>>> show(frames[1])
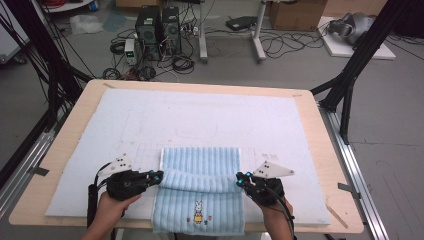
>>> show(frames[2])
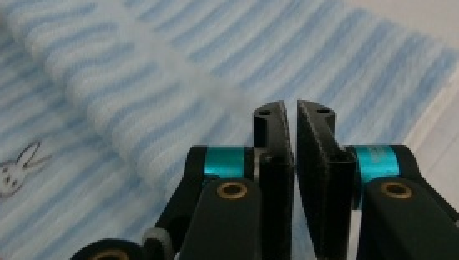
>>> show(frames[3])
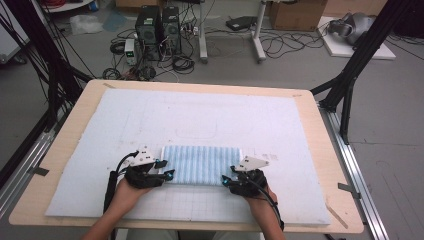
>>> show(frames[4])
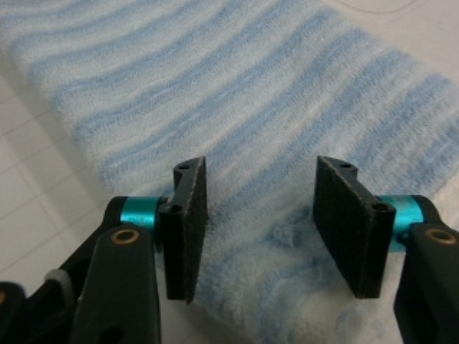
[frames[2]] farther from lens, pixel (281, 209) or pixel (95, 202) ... pixel (95, 202)
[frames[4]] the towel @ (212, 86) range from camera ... 5.9 in
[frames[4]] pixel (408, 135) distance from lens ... 4.7 in
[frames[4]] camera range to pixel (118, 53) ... 6.2 in
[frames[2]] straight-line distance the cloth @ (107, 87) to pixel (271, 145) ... 4.8 in
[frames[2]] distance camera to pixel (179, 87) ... 7.6 in
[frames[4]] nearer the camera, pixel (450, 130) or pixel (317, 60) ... pixel (450, 130)
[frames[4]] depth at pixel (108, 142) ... 5.1 in
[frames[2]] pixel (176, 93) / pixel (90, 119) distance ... 1.7 in
